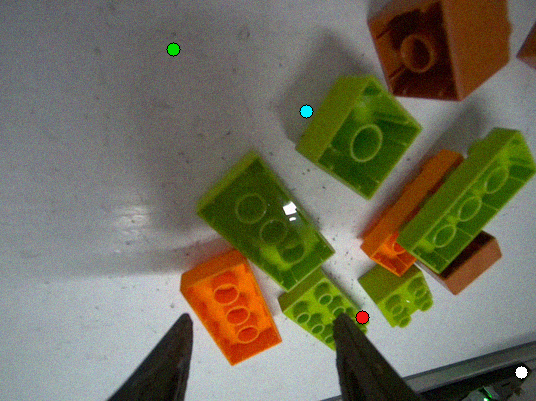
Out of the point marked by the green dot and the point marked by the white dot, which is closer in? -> the point marked by the green dot
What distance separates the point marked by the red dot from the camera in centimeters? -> 15.3 centimeters
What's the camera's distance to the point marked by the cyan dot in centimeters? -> 9.4 centimeters
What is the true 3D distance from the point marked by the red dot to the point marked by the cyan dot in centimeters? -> 13.0 centimeters
